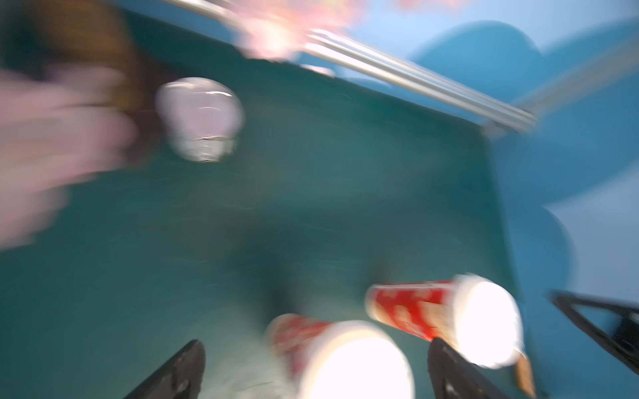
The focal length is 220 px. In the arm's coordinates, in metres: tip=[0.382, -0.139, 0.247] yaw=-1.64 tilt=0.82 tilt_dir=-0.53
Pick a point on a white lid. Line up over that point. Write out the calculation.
White lid: at (487, 318)
Where the gripper would land: (240, 296)
Gap right in the image ~ 0.244 m
Gap up in the image ~ -0.019 m
Image right, in the arm's axes = (cos(yaw), sin(yaw)) = (cos(-1.64), sin(-1.64)) = (-0.069, -0.998)
Image up, in the arm's axes = (-sin(yaw), cos(yaw)) = (0.998, -0.069)
Move = gap right * image right + gap up * image up = 0.244 * (-0.069, -0.998) + (-0.019) * (0.998, -0.069) = (-0.036, -0.242) m
Target = tip + move = (0.382, -0.139) + (-0.036, -0.242) = (0.346, -0.381) m
Length of the move = sqrt((-0.036)**2 + (-0.242)**2) = 0.245 m
Lined up already (within 0.02 m)? 0.245 >= 0.02, so no
